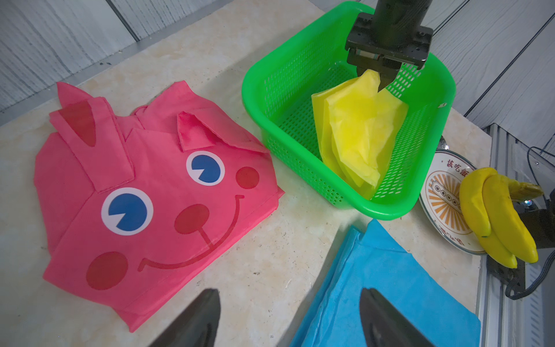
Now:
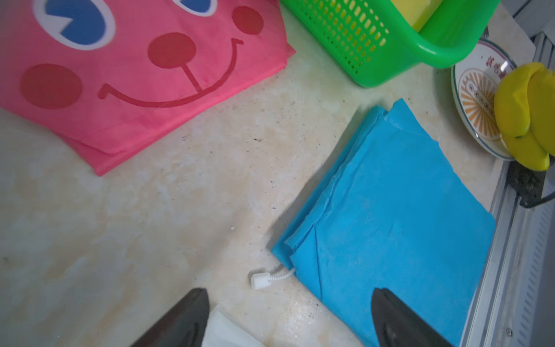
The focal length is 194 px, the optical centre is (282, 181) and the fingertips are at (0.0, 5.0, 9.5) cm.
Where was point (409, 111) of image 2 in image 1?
[382, 228]
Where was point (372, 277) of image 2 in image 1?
out of view
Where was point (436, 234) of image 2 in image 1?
out of view
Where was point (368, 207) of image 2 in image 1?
[354, 330]
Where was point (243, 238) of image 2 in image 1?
out of view
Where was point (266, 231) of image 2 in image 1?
out of view
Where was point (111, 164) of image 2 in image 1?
[142, 321]
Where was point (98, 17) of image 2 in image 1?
[142, 207]
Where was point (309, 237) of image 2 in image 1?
out of view
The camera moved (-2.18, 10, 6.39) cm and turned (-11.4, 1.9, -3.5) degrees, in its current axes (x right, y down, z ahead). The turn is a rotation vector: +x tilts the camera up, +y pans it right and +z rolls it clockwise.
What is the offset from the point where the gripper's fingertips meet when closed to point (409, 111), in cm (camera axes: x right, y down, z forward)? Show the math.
Match in image 1: (382, 228)
Lens distortion: small, but non-square pixels can throw off triangulation
Depth ≈ 24.9 cm
Right of the camera ≈ 16.2 cm
Down from the camera ≈ -8.5 cm
Offset = (right, down, depth) − fingertips = (16.2, -8.5, 24.9) − (0.0, 5.0, 9.5) = (16.2, -13.5, 15.4) cm
Would the fingertips close on that exact spot? no
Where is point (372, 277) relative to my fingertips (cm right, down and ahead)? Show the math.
Match in image 1: out of view, so can't triangulate
Depth ≈ 19.7 cm
Right of the camera ≈ 9.1 cm
Down from the camera ≈ 9.1 cm
Offset = (right, down, depth) − fingertips = (9.1, 9.1, 19.7) − (0.0, 5.0, 9.5) = (9.1, 4.1, 10.2) cm
Would the fingertips close on that exact spot? no
